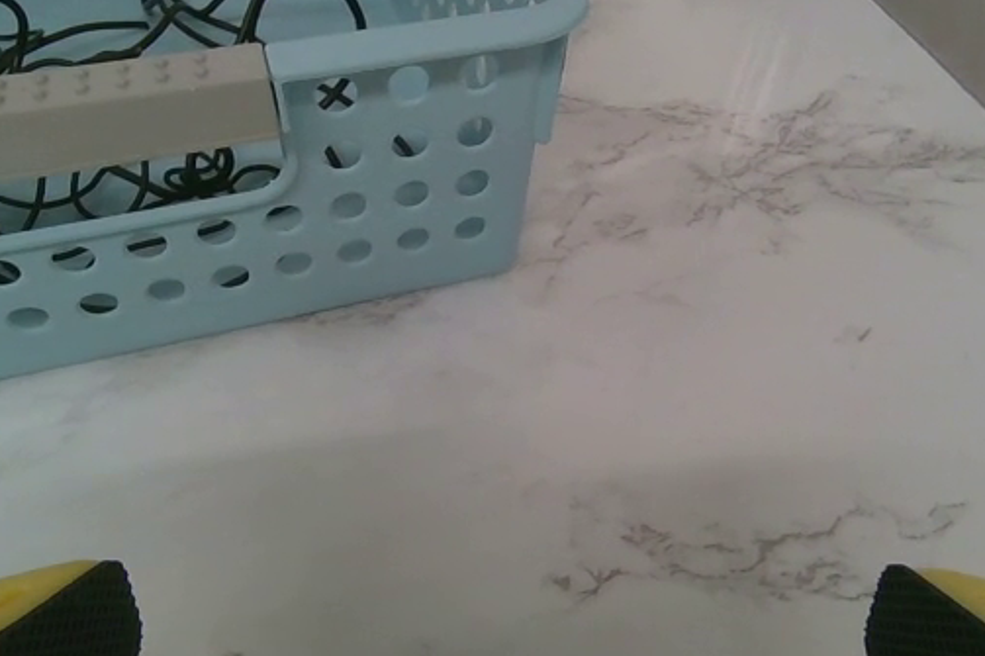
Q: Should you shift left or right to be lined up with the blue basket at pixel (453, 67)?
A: Should be left.
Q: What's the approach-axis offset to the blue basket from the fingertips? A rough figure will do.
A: Around 9cm forward.
